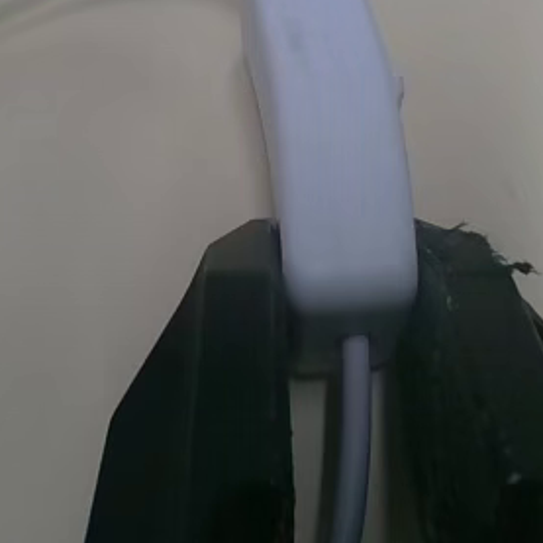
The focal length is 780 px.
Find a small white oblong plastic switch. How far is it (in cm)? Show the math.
Pixel: (324, 83)
Endpoints: (269, 150), (400, 129)
Size in pixels = √((400 - 269)² + (150 - 129)²) = 133 px
Actual size ≈ 1.5 cm
Distance = focal length · actual size / size in pixels = 780 · 1.5 / 133 = 8.8 cm
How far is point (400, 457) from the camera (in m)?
0.088
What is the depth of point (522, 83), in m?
0.120
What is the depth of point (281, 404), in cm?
6.6
